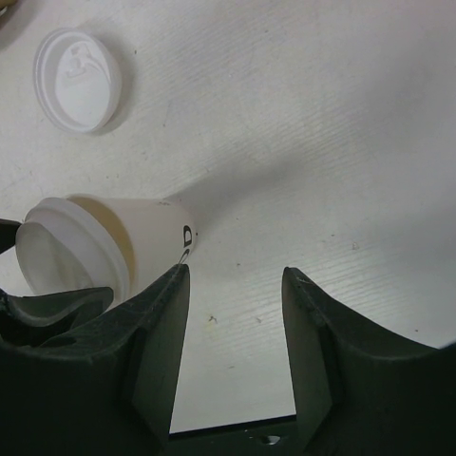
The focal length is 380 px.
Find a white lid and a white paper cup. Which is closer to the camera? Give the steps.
White lid: pixel (77, 73), depth ≈ 34.9 cm
White paper cup: pixel (79, 241), depth ≈ 22.3 cm
Compare the depths: 22.3 < 34.9
Answer: white paper cup
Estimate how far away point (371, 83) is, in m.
0.28
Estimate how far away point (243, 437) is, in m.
0.36
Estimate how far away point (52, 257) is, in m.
0.23
